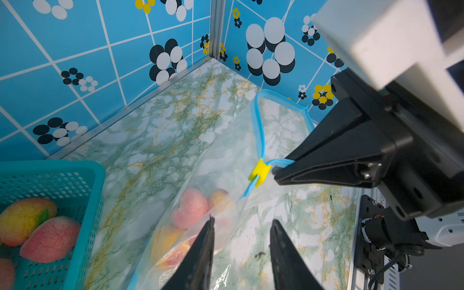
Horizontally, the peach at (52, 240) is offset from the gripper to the left.
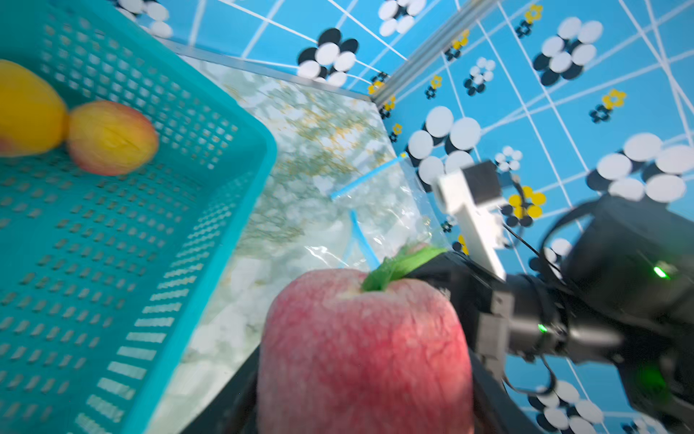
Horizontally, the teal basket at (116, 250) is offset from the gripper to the left.
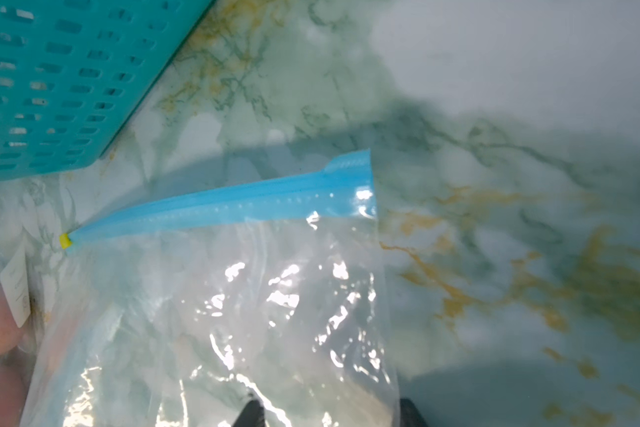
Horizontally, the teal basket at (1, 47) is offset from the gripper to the left.
